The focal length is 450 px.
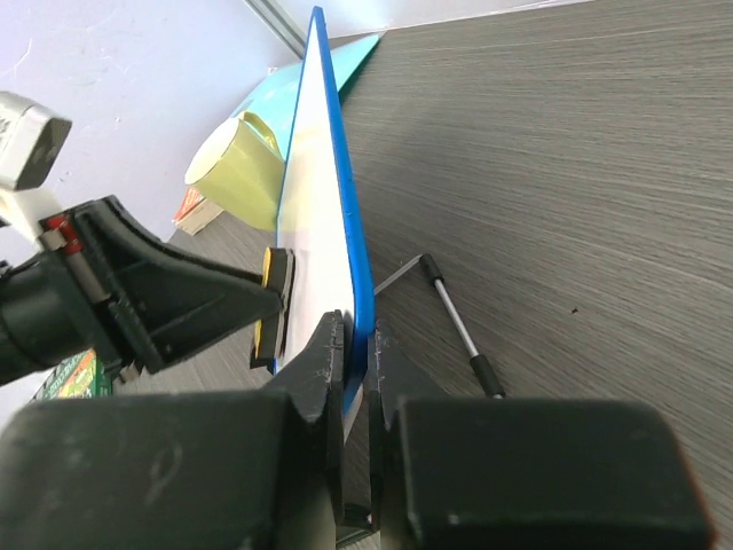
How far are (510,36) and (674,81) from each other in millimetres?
179

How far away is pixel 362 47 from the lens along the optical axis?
601 mm

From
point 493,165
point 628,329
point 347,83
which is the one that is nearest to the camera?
point 628,329

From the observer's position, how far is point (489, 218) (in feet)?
1.03

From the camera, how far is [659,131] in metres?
0.26

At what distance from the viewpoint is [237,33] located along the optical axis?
0.76 meters

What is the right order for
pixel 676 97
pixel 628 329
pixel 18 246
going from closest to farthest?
pixel 628 329 → pixel 676 97 → pixel 18 246

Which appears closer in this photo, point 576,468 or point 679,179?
point 576,468

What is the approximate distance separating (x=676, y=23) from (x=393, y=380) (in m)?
0.34

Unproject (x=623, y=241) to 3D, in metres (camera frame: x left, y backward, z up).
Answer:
(-0.140, -0.244, 0.018)

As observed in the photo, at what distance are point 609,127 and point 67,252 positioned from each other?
32.6 centimetres

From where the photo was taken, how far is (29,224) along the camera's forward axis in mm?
216

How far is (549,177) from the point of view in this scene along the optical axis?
0.981 ft

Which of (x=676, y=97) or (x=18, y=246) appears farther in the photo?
(x=18, y=246)

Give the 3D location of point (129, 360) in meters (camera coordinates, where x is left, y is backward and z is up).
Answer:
(0.133, -0.248, -0.048)

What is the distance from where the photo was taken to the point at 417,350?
29.8 cm

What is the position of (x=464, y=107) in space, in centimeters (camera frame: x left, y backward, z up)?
(-8.6, -39.9, 14.9)

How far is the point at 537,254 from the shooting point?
275mm

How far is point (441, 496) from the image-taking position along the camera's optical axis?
0.04m

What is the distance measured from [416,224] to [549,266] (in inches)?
4.86

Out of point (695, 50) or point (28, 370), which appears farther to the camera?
point (695, 50)

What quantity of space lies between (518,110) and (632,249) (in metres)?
0.16

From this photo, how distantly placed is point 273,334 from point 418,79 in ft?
1.08
